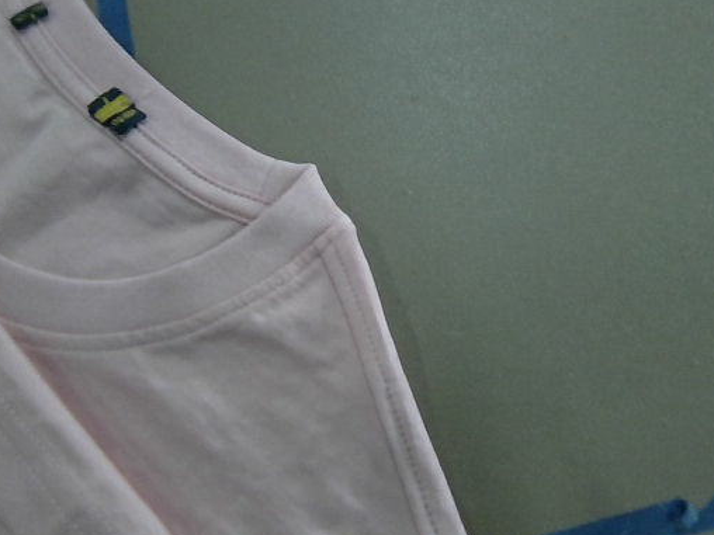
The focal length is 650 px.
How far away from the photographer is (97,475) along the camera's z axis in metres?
0.180

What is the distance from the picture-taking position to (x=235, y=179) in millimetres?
201

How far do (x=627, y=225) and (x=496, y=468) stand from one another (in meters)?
0.083

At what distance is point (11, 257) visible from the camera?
0.640 feet

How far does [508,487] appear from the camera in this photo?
0.590ft

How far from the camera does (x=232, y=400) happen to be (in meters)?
0.185

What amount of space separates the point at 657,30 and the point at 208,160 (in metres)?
0.154

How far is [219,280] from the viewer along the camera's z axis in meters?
0.192

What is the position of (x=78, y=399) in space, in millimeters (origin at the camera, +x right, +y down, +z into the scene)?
(-79, 37, 186)

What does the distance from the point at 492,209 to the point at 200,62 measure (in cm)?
10.7

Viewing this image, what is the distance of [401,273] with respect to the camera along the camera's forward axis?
0.195 m

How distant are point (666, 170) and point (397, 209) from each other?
0.085 m

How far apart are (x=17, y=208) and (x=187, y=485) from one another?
0.324 feet

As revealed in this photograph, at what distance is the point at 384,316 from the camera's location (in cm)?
19.1

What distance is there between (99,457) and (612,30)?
0.207 m

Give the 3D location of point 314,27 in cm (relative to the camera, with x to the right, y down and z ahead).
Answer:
(-1.4, -8.1, 21.5)

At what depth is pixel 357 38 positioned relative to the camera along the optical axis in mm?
214

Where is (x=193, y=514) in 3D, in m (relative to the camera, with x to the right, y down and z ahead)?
(-0.044, 0.066, 0.178)

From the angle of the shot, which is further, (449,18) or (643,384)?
(449,18)

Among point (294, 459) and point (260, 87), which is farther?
point (260, 87)
